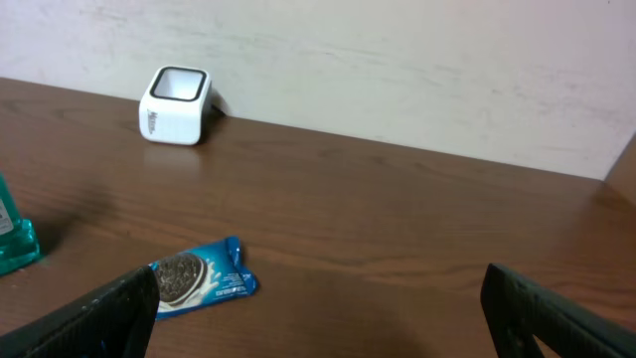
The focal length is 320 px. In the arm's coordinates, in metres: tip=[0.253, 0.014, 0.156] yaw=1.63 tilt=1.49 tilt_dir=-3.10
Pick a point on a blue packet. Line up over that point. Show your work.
Blue packet: pixel (204, 277)
Going straight down, the gripper lands: below the picture
Offset right in the picture ≈ -0.073 m
Offset up in the picture ≈ 0.119 m
Picture right, in the arm's axes = (cos(yaw), sin(yaw)) = (cos(1.63), sin(1.63)) = (-0.059, 0.998)
Picture up, in the arm's axes = (-sin(yaw), cos(yaw)) = (-0.998, -0.059)
Move = offset right × picture right + offset up × picture up = -0.073 × (-0.059, 0.998) + 0.119 × (-0.998, -0.059) = (-0.114, -0.080) m
Goal = tip + move = (0.253, 0.014) + (-0.114, -0.080) = (0.139, -0.066) m
Length of the move = √((-0.114)² + (-0.080)²) = 0.139 m
Lined up already (within 0.02 m)? 0.139 ≥ 0.02, so no
